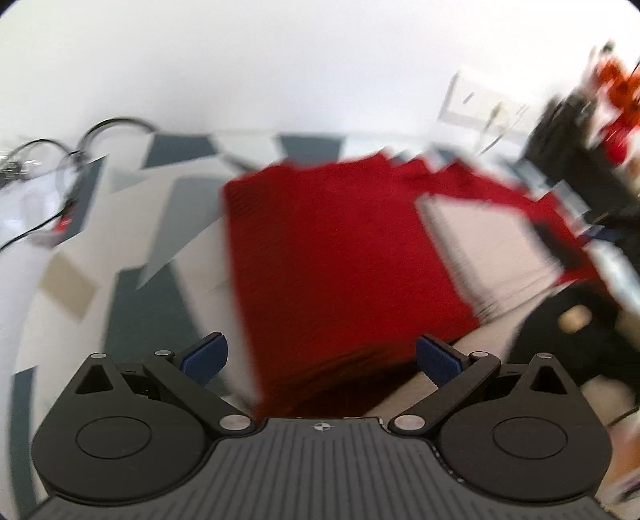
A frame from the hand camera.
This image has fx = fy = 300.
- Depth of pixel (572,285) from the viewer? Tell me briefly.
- Estimated at 244 millimetres.
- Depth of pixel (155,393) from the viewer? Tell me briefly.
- Estimated at 79 millimetres.
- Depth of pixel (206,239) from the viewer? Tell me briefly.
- Estimated at 262 millimetres.
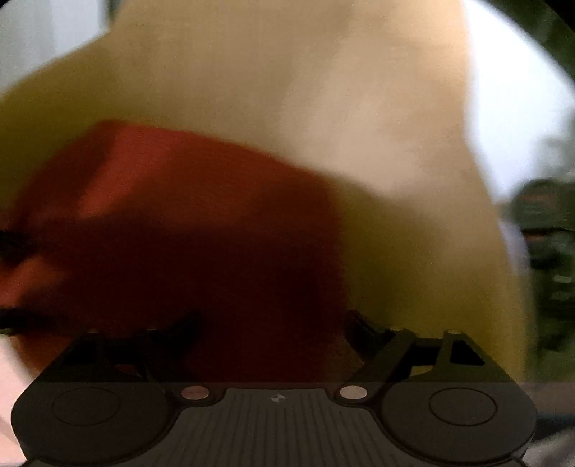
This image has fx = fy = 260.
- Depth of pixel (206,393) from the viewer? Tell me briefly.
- Estimated at 57 millimetres.
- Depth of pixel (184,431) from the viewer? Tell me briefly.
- Estimated at 43 millimetres.
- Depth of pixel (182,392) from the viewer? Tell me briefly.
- Estimated at 56 millimetres.
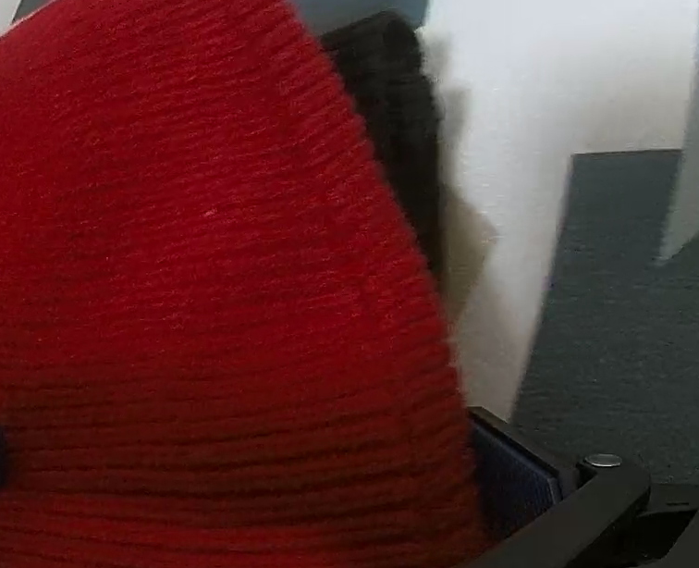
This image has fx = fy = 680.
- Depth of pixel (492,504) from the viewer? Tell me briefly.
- Estimated at 110 millimetres.
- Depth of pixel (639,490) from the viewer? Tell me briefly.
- Estimated at 84 millimetres.
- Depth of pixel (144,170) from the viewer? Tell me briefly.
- Estimated at 124 millimetres.
